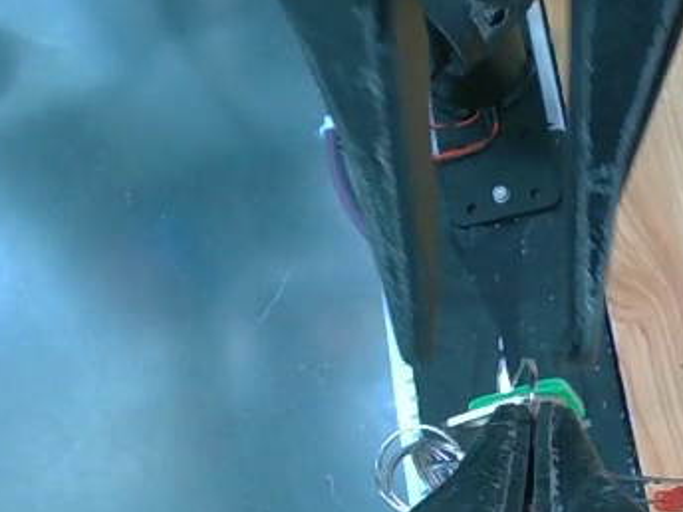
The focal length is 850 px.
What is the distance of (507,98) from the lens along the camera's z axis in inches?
20.61

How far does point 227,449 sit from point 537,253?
0.220 metres

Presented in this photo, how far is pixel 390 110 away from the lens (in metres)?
0.128

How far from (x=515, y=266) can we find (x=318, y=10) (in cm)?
39.4

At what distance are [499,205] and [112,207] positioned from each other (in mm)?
269

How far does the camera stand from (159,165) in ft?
2.037

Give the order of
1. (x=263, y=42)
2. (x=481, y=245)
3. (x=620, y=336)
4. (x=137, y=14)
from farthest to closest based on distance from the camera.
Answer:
(x=137, y=14)
(x=263, y=42)
(x=481, y=245)
(x=620, y=336)

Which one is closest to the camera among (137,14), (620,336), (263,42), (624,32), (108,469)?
(624,32)

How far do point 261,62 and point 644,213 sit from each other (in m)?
0.285

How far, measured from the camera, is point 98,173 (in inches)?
25.12

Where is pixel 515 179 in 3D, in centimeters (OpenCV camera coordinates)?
(10.6, -4.6, 51.1)

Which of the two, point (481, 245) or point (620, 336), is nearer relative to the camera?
point (620, 336)

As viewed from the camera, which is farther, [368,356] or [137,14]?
[137,14]

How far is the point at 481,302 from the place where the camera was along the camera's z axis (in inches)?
19.69

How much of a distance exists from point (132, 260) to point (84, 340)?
0.194 feet

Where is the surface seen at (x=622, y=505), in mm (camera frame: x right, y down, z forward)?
(32, 28, 91)

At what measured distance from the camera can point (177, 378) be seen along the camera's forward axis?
56.1 centimetres

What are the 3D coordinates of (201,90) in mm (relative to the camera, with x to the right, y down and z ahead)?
(-90, -112, 629)

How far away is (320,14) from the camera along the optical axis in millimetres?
123

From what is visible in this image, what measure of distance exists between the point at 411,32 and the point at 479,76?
37.3cm

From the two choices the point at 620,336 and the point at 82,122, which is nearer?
the point at 620,336

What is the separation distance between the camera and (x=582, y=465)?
0.347 feet

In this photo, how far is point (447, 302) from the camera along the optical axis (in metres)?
0.508
